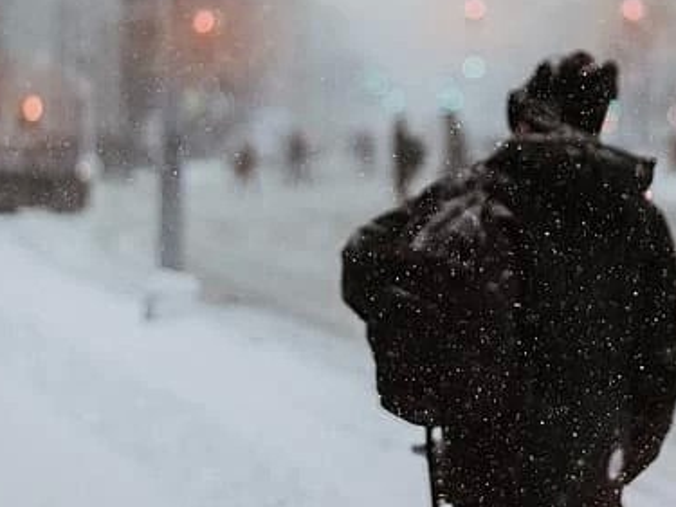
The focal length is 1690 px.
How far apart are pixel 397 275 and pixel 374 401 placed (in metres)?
6.66

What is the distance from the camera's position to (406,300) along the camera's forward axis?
3.87m

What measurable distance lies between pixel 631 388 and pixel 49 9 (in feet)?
240

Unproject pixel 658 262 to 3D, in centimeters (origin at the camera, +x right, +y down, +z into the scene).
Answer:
(73, 2, 382)

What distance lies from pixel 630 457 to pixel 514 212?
65 centimetres

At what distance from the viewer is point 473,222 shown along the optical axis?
12.3ft

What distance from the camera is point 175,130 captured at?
15.4 meters

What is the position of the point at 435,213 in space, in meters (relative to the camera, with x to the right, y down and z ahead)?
(0.22, -0.09, 3.89)

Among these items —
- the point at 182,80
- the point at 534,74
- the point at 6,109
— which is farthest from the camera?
the point at 6,109

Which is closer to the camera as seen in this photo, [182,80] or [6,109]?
[182,80]

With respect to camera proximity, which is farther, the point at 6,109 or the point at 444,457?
the point at 6,109

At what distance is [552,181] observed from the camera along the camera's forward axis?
3.75m

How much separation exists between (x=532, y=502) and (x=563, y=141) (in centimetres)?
81

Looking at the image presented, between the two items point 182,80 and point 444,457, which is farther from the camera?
point 182,80

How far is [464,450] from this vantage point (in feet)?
12.7

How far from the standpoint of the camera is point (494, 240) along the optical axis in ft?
12.2

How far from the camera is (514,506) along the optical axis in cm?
384

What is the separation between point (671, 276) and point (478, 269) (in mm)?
463

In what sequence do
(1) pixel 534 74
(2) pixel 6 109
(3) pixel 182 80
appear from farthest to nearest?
(2) pixel 6 109, (3) pixel 182 80, (1) pixel 534 74

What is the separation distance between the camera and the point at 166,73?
15.1 meters

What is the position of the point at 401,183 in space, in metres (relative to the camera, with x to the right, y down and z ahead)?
(1.25, -1.39, 33.49)

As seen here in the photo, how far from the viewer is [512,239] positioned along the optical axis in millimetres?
3770

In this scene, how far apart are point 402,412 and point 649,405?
572mm
